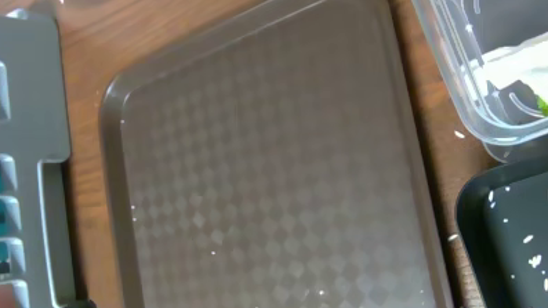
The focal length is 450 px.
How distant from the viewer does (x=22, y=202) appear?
0.447 meters

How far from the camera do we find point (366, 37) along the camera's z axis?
31.3 centimetres

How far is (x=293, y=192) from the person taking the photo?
0.338m

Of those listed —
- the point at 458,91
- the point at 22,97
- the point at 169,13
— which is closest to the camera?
the point at 458,91

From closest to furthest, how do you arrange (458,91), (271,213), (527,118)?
(458,91) < (527,118) < (271,213)

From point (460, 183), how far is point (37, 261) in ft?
1.285

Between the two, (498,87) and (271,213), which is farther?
(271,213)

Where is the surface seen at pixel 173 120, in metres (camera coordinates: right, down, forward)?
(-0.088, -0.029, 0.413)

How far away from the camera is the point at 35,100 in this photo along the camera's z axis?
0.481 m

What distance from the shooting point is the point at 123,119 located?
0.450 meters

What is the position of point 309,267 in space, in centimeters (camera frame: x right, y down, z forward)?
(2.7, 8.4, 32.6)

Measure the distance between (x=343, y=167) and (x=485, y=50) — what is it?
0.393 ft

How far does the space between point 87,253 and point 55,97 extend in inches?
6.61

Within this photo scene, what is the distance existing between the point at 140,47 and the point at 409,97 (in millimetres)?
271

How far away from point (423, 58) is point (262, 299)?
0.214 meters

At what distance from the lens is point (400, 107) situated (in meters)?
0.295

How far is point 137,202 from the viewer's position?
1.420ft

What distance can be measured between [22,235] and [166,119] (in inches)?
6.96

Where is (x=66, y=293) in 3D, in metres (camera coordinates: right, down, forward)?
(-0.205, 0.140, 0.460)

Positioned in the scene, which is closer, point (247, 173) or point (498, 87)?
point (498, 87)

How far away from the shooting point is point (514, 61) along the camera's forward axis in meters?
0.237

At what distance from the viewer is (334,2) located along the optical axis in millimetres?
329

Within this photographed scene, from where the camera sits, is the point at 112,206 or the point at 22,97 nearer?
the point at 112,206
